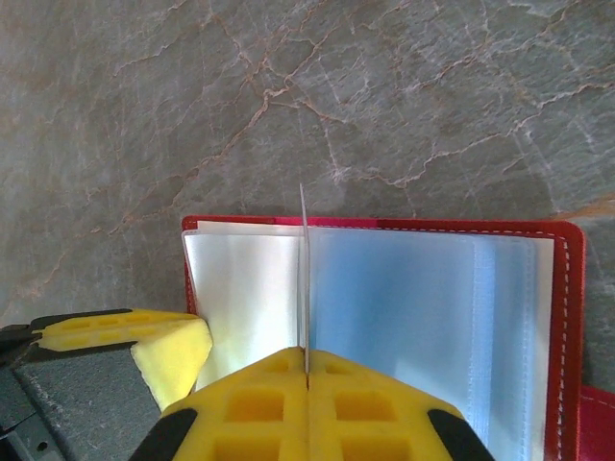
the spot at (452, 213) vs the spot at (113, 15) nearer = spot at (452, 213)
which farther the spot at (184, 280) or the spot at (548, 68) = spot at (184, 280)
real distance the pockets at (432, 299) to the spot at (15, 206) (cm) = 39.8
